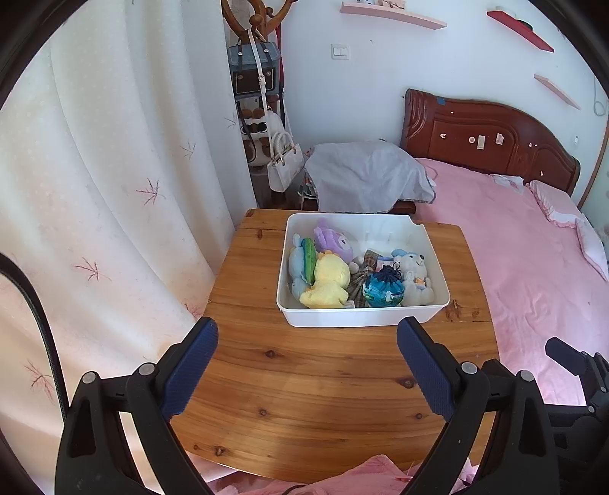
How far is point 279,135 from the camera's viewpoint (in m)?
0.80

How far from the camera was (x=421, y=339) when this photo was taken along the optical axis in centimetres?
9.2

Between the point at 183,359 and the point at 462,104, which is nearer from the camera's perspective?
the point at 183,359

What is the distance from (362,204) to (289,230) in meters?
0.52

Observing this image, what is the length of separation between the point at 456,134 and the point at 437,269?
100.3cm

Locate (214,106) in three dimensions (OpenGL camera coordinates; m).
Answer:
(-0.228, 0.369, -0.468)

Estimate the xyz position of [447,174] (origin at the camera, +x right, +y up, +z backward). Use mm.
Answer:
(715, 403, -973)

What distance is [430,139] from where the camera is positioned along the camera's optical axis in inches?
38.83

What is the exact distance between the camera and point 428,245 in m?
0.45

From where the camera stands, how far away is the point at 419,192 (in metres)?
0.88

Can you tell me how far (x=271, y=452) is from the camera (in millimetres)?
272

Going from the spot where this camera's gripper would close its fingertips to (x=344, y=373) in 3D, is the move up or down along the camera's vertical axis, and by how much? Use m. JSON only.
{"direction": "down", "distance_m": 0.172}

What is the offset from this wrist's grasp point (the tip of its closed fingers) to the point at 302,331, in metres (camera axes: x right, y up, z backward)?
(-0.006, -0.111, -0.292)

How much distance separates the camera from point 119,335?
28.7 centimetres

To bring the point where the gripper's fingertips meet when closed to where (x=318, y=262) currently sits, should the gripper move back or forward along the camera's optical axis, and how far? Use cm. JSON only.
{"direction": "forward", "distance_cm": 27.8}

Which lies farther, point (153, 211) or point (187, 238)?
point (187, 238)

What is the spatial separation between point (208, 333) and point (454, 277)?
55.2 centimetres

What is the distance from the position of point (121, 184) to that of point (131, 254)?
0.12 meters

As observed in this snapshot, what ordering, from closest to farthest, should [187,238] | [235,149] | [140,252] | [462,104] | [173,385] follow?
[173,385], [140,252], [187,238], [235,149], [462,104]

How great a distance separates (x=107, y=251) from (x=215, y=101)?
0.45 meters

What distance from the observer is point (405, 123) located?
3.269 feet

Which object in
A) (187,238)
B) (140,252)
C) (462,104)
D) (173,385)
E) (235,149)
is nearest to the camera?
(173,385)

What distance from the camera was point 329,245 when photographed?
0.46m

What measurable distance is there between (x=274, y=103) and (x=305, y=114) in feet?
1.03

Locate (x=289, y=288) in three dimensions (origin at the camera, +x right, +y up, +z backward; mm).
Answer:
(-32, -65, -433)

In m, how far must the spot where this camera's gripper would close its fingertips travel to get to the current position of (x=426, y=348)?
0.07

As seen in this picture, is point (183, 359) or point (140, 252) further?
point (140, 252)
